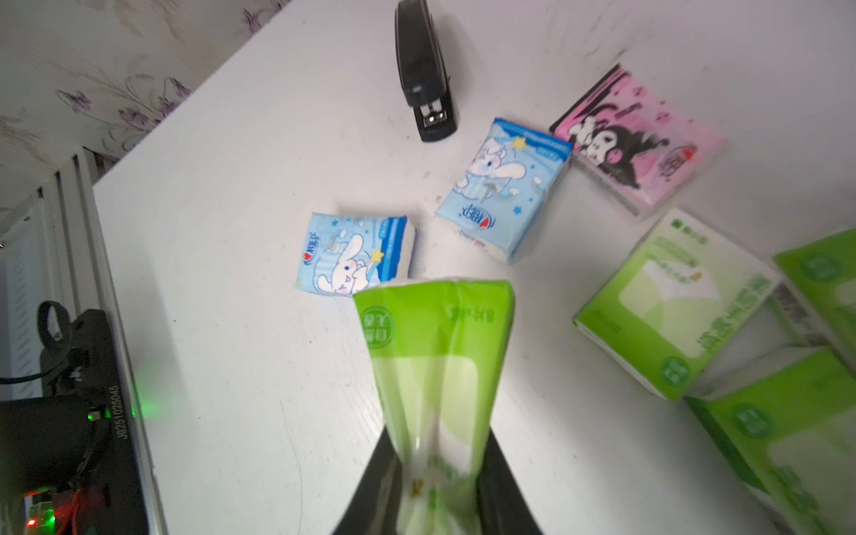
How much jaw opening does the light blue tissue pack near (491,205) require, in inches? The light blue tissue pack near (491,205): about 1.9 inches.
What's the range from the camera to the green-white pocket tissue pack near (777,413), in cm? Roughly 12.2 centimeters.
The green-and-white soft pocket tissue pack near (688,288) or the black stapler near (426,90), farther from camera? The black stapler is farther.
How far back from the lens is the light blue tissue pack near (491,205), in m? 0.176 meters or so.
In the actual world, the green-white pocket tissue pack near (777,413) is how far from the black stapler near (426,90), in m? Around 0.228 meters, point to point.
